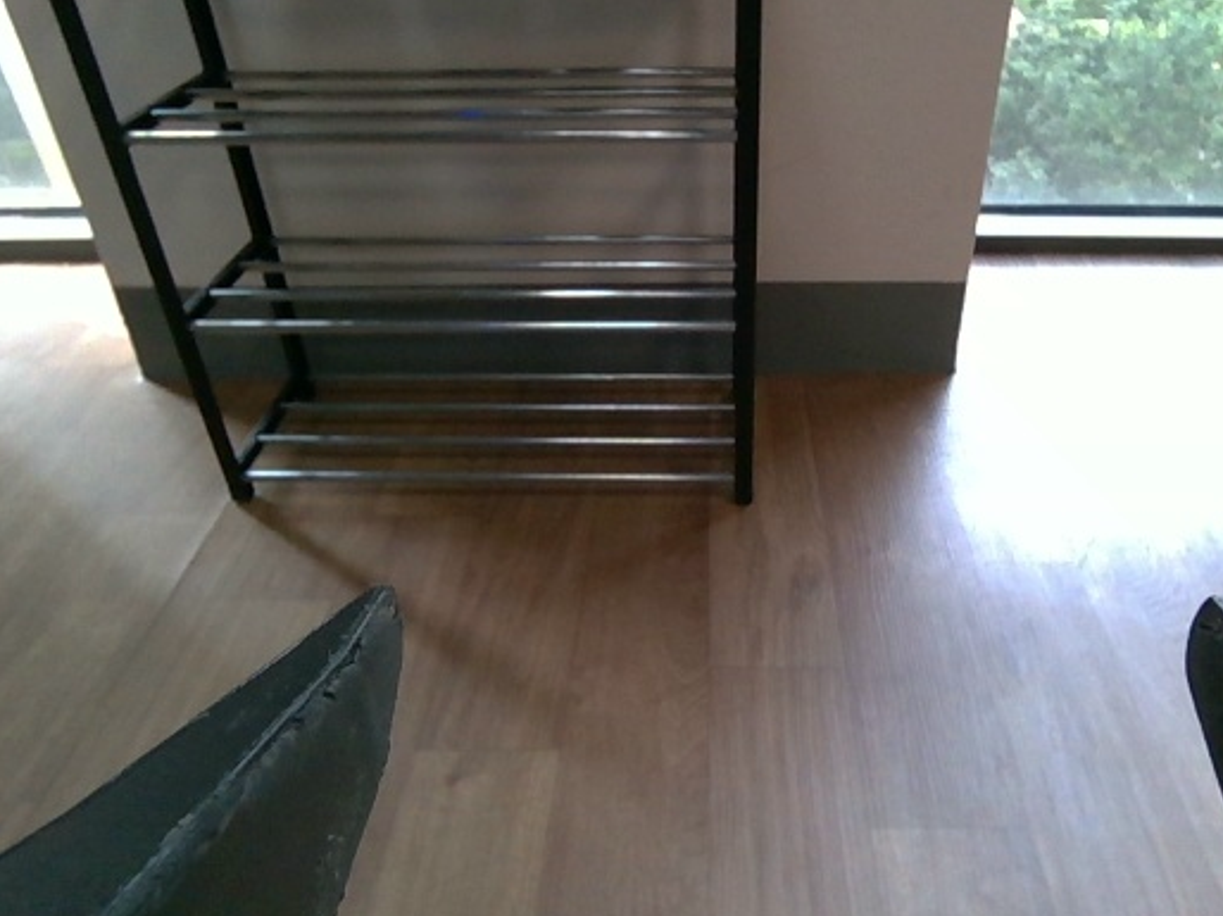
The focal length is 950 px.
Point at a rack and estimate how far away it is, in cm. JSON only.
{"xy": [329, 415], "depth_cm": 105.9}
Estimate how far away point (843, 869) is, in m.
0.612
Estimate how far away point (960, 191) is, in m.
1.017
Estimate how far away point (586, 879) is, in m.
0.606
